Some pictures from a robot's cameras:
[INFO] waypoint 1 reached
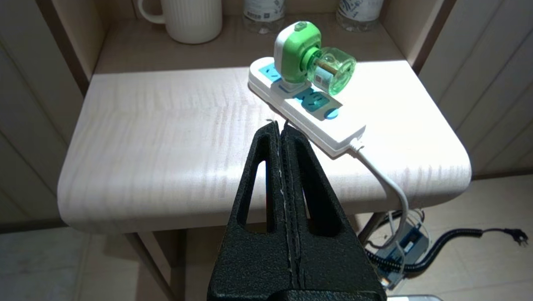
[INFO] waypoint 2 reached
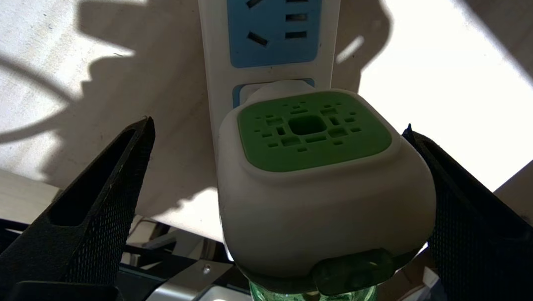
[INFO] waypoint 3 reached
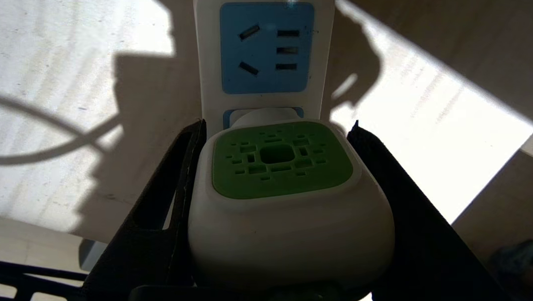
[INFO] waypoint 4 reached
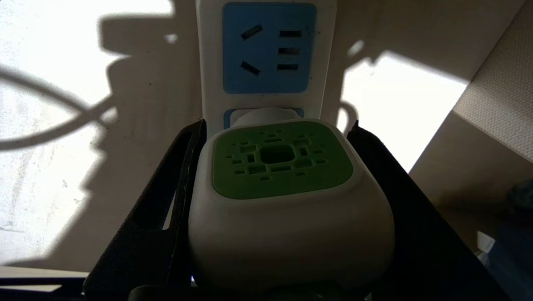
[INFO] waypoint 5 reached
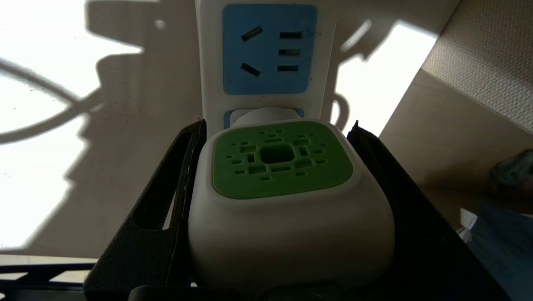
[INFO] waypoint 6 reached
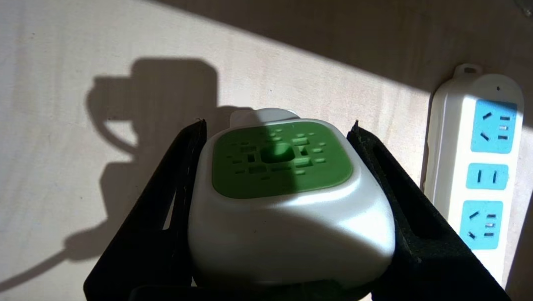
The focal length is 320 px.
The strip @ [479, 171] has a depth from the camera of 217 millimeters.
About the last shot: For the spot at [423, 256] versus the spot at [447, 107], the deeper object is the spot at [447, 107].
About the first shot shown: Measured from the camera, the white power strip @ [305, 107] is 383 millimeters away.
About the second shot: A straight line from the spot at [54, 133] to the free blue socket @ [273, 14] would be 119 millimeters long.
